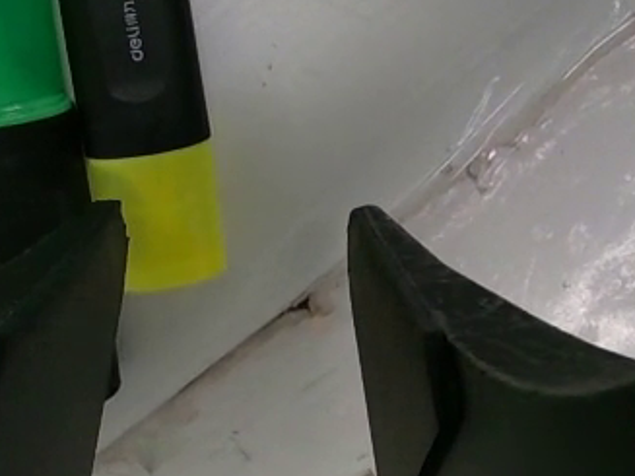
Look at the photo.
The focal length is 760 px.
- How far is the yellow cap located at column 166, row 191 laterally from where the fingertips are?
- Looks like 1.5 centimeters left.
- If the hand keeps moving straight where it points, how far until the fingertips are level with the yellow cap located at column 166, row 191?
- About 1.2 centimeters, forward only.
